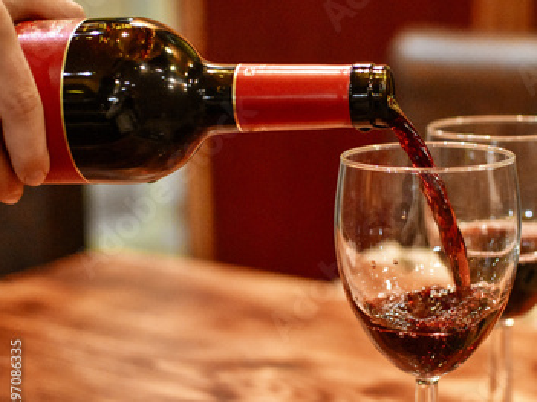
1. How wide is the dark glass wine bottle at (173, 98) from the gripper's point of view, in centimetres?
About 6.4 centimetres.
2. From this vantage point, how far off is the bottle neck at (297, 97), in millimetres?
About 617 millimetres.
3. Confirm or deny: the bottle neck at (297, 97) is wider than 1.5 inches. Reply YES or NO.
NO.
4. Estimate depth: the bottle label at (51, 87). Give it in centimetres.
About 64.0 centimetres.
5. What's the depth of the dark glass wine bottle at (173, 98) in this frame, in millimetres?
About 674 millimetres.
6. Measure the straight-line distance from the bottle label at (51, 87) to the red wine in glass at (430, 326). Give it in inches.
About 7.8 inches.
